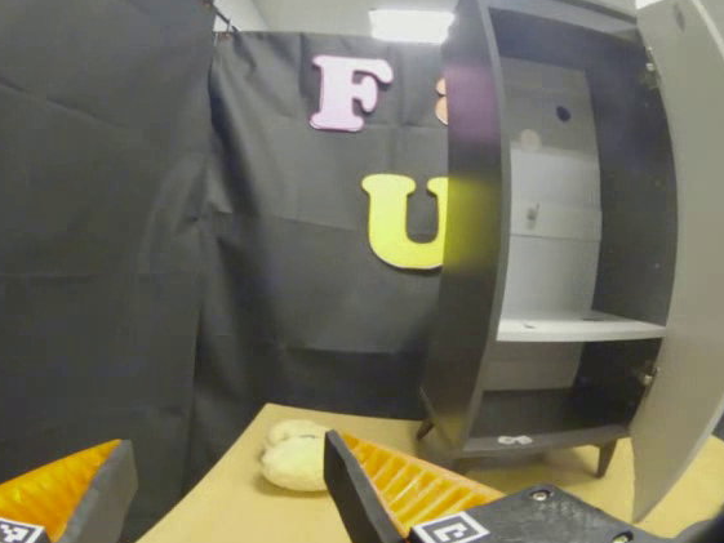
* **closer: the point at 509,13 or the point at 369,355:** the point at 509,13
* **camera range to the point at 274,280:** 51.6 inches
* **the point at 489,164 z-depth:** 25.8 inches
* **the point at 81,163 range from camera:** 26.7 inches
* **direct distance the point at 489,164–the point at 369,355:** 34.5 inches
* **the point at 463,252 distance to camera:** 31.4 inches
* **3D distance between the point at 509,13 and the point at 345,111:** 32.9 inches
